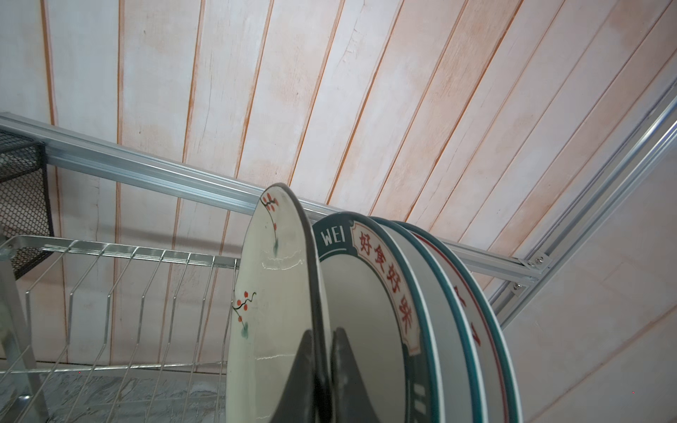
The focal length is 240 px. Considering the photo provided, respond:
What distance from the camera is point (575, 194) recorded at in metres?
0.413

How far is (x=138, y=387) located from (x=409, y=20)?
0.669m

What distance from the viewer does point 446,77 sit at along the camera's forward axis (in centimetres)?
31.8

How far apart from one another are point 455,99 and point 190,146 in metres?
0.368

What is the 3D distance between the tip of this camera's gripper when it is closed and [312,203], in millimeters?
268

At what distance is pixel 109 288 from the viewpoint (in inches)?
14.95

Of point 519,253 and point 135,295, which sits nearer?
point 135,295

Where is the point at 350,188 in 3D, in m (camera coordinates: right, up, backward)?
(0.045, 0.028, -0.368)

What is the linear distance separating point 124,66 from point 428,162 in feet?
1.344

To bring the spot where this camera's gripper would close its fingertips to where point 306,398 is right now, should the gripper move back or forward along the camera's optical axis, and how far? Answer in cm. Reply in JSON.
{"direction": "back", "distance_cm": 3.9}

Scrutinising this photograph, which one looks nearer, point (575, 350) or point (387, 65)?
point (387, 65)

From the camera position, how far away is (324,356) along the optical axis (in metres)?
0.070

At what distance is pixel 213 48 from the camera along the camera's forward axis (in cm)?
27.3

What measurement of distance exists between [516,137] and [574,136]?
9.8cm

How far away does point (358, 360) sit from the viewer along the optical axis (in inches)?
5.37

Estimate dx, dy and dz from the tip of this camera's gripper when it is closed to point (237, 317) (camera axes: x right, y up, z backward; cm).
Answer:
(-6.7, -3.3, -9.8)

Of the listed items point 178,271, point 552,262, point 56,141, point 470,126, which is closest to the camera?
point 56,141

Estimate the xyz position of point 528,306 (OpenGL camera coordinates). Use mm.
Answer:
(411, -184, -467)

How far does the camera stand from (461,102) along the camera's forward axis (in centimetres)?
33.3

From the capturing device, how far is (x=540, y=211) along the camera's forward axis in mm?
425

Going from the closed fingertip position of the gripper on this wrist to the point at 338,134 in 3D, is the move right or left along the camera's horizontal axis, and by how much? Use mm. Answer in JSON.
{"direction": "right", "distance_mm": 24}

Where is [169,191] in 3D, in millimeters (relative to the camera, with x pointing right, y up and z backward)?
(-185, 18, -289)

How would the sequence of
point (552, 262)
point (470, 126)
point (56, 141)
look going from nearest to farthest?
point (56, 141)
point (470, 126)
point (552, 262)

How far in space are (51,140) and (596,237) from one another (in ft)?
2.552

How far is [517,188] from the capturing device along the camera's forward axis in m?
0.402

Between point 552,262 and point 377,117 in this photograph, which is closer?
point 377,117

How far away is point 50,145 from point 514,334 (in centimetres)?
77.8
